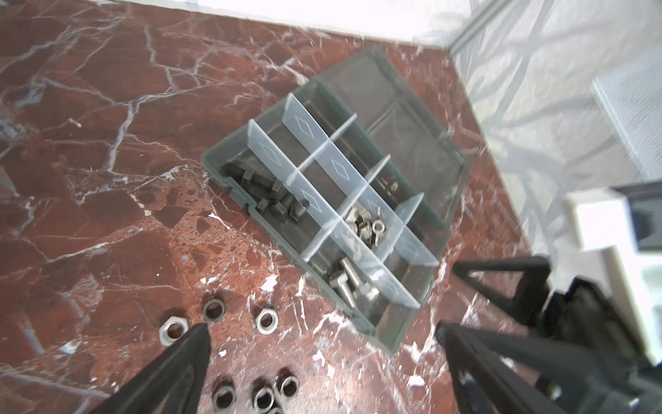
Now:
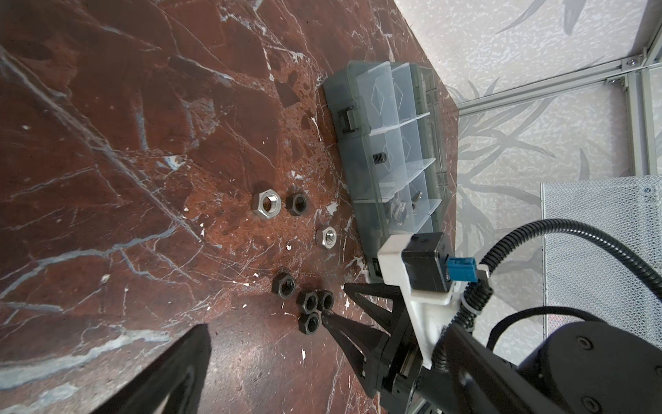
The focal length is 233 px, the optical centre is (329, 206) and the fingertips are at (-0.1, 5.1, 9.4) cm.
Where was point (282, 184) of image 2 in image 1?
[193, 299]
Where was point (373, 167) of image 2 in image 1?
[288, 225]
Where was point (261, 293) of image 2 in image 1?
[203, 411]
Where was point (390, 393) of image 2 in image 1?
out of view
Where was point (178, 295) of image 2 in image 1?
out of view
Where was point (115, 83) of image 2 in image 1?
[1, 319]
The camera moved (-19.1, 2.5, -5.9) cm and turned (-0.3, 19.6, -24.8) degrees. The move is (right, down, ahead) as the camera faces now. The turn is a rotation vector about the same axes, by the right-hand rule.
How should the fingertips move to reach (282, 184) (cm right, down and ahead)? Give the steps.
Same point in image 1: (193, 299)
Lens distortion: small
Without the rotation = (193, 299) rotated by (0.3, -19.6, 24.8) degrees = (13, 221)
Parallax in x = 13 - 282 = -269 px
Pixels from centre = 13 - 329 = -316 px
Depth = (focal length × move right - pixels from centre × move ahead) / parallax = (233 × (-19.1) - (-316) × (-5.9)) / (-269) = (-4450.3 - 1864.4) / (-269) = -6314.7 / (-269) = 23.5 cm
Right of the camera ≈ -4.8 cm
Down from the camera ≈ -2.0 cm
Offset = (right, down, depth) - fingertips = (-4.8, -2.0, 23.5) - (-0.1, 5.1, 9.4) = (-4.7, -7.1, 14.1) cm
Would closing now pinch that exact spot? no
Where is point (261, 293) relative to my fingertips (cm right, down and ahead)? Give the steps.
Same point in image 1: (203, 411)
Lens distortion: small
Without the rotation = (203, 411) rotated by (0.3, -19.6, 24.8) degrees = (-49, 371)
Parallax in x = -49 - 261 = -310 px
Pixels from centre = -49 - 329 = -378 px
Depth = (focal length × move right - pixels from centre × move ahead) / parallax = (233 × (-19.1) - (-378) × (-5.9)) / (-310) = (-4450.3 - 2230.2) / (-310) = -6680.5 / (-310) = 21.6 cm
Right of the camera ≈ -6.3 cm
Down from the camera ≈ 7.5 cm
Offset = (right, down, depth) - fingertips = (-6.3, 7.5, 21.6) - (-0.1, 5.1, 9.4) = (-6.2, 2.4, 12.2) cm
Would closing now pinch that exact spot? no
